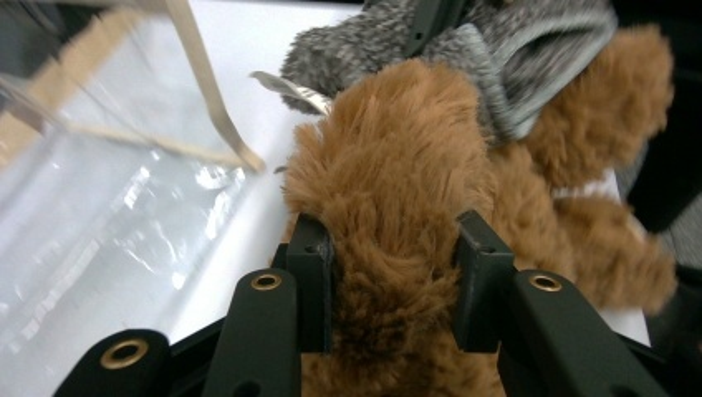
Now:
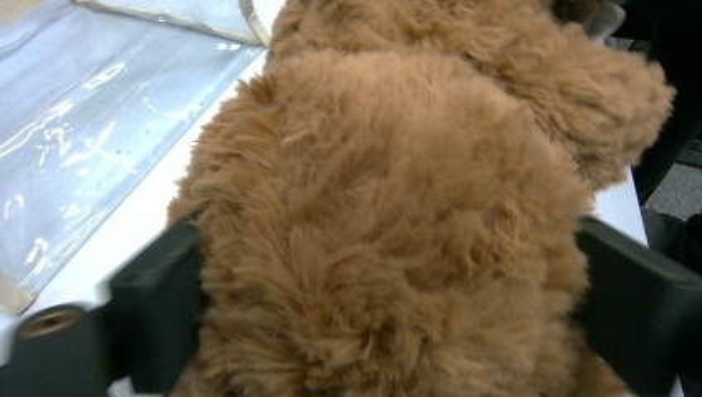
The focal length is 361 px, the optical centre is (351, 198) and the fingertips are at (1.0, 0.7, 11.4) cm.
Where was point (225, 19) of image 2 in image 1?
[210, 146]
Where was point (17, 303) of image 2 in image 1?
out of view
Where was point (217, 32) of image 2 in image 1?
[206, 157]
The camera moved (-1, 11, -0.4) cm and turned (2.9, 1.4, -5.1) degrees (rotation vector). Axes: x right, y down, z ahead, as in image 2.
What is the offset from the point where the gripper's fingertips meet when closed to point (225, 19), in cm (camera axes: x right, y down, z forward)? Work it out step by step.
In image 1: (210, 146)
Lens distortion: small
Corrected for the turn = (210, 146) rotated by (-2.9, -1.4, 5.1) degrees = (205, 151)
Disparity in y = 151 − 19 = 132 px
Pixels from centre = 151 − 198 = -47 px
Depth = (focal length × move down − pixels from centre × move ahead) ÷ disparity = (361 × 11 − (-47) × (-0.4)) ÷ 132 = (3971 − 18.8) ÷ 132 = 3952.2 ÷ 132 = 29.9 cm
Right of the camera ≈ -10.5 cm
Down from the camera ≈ -15.1 cm
From the fingertips = (right, down, depth) − fingertips = (-10.5, -15.1, 29.9) − (1.0, 0.7, 11.4) = (-11.5, -15.8, 18.5) cm
If I closed now, would that point be between the fingertips? no
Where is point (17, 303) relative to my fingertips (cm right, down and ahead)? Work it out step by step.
In image 1: out of view, so can't triangulate
Depth ≈ 16.9 cm
Right of the camera ≈ -15.8 cm
Down from the camera ≈ 5.0 cm
From the fingertips = (right, down, depth) − fingertips = (-15.8, 5.0, 16.9) − (1.0, 0.7, 11.4) = (-16.8, 4.3, 5.5) cm
If I closed now, would that point be between the fingertips? no
